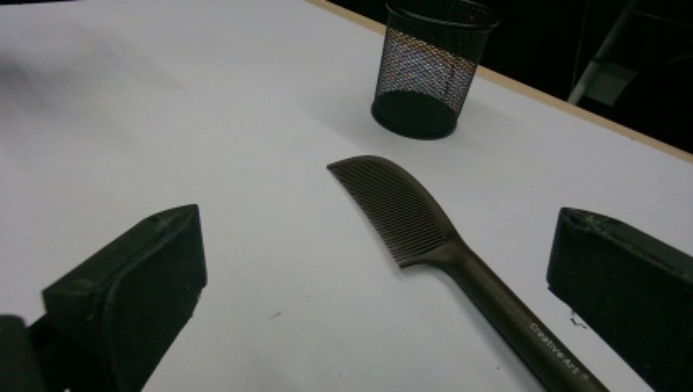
(1) Measure the cup @ (429, 69) to the surface at (259, 167), straight line.
Solution: The distance from the cup @ (429, 69) to the surface at (259, 167) is 0.151 metres.
(2) How far is the cup @ (429, 69) from where the picture was taken?
Solution: The cup @ (429, 69) lies at roughly 0.276 metres from the camera.
(3) depth from camera for the surface at (584, 87)
Solution: The surface at (584, 87) appears at a camera distance of 1.422 metres.
